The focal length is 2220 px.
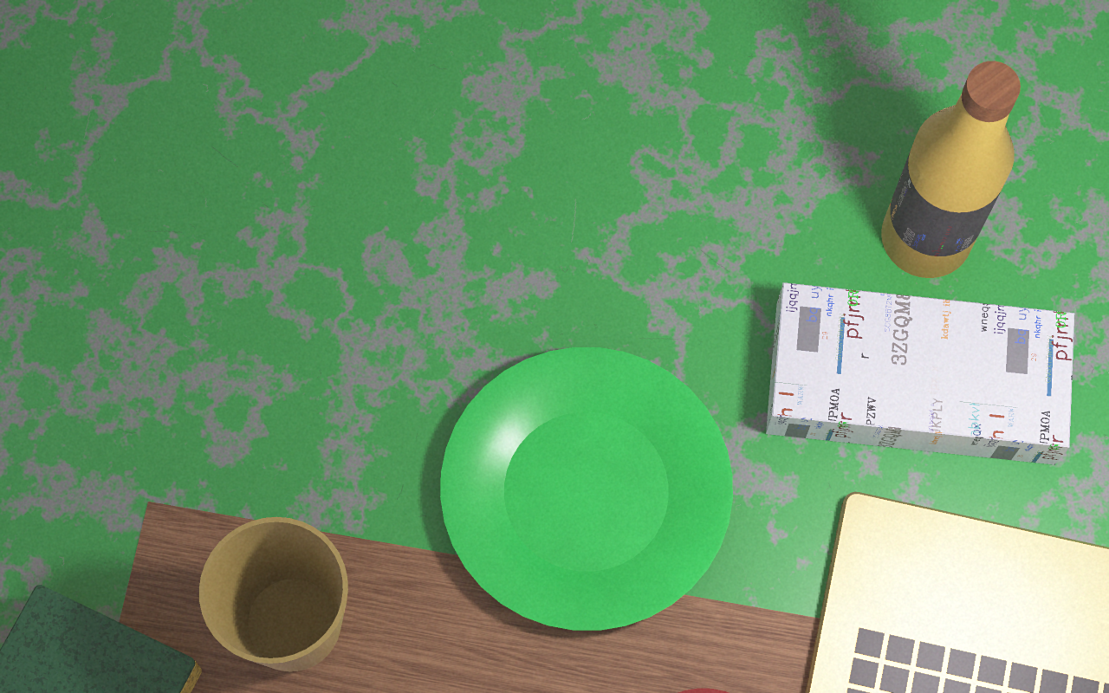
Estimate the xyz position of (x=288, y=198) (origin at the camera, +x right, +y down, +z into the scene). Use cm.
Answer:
(-17.6, -9.8, 146.7)

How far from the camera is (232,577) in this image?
4.357 feet

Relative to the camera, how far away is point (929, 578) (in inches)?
54.13

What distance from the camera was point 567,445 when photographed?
1410 millimetres

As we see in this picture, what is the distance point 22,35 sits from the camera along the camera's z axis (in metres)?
1.505

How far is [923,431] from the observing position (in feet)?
4.509

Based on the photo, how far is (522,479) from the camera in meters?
1.403

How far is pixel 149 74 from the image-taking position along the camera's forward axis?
1.496 metres

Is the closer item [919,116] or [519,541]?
[519,541]

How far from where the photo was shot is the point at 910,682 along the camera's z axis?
135.4cm

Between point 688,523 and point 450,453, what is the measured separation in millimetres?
156

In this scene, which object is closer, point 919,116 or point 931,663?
point 931,663

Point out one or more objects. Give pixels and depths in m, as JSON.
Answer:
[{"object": "box", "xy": [921, 373], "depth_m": 1.386}, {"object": "cup", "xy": [275, 593], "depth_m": 1.379}]

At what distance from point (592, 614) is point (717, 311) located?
220mm

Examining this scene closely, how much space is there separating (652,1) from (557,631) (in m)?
0.439

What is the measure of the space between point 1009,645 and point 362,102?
0.551m

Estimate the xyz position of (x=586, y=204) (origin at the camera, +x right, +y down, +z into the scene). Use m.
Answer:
(0.021, -0.094, 1.467)
